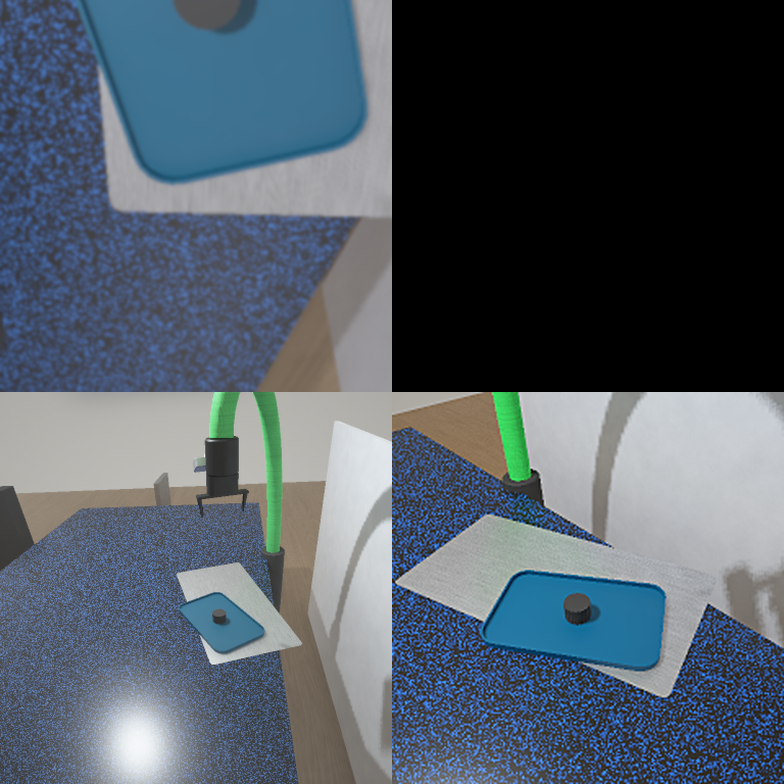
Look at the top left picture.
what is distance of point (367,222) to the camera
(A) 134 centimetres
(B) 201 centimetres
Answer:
(A)
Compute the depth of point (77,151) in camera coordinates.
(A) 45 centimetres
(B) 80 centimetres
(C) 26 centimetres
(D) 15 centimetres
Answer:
(A)
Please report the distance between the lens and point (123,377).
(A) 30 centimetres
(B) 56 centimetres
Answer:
(B)
